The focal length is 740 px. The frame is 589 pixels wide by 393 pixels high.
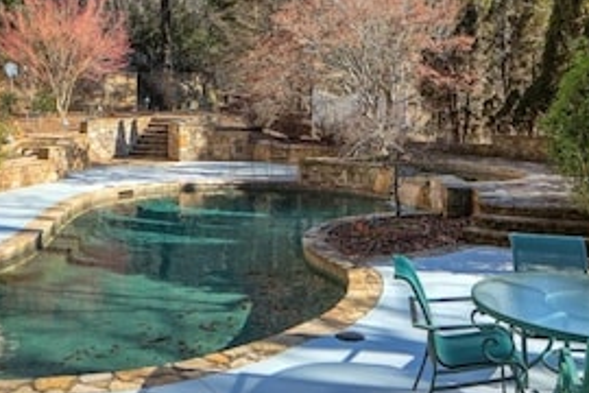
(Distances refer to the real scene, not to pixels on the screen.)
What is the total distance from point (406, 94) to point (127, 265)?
886 cm

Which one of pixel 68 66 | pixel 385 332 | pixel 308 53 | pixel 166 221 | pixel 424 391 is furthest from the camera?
pixel 68 66

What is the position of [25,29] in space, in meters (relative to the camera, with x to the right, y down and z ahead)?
(-8.46, -5.21, 21.98)

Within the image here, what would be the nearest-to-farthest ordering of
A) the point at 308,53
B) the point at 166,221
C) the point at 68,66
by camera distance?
the point at 166,221
the point at 308,53
the point at 68,66

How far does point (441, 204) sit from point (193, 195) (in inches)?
222

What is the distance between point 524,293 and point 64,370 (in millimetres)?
3659

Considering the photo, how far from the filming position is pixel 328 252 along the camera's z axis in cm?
927

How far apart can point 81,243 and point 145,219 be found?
2.13 meters

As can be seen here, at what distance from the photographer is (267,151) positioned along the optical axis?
1970cm

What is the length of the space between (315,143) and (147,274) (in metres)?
10.9

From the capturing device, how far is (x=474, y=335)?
15.4 feet

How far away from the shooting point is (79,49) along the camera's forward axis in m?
21.5

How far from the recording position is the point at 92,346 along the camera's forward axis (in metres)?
6.76

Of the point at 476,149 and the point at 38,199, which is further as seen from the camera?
the point at 476,149

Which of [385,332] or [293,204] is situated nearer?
[385,332]

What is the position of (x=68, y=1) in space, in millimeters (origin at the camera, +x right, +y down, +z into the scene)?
(-7480, -6438, 23186)

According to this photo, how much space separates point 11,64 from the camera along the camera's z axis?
21157 mm

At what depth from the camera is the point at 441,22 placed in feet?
56.1

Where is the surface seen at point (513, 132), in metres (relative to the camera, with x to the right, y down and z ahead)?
(5.67, -1.75, 19.72)

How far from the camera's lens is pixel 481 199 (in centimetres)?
1099

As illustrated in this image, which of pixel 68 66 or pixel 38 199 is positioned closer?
pixel 38 199

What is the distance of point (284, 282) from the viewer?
29.8 ft

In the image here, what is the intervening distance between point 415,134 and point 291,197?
5634mm
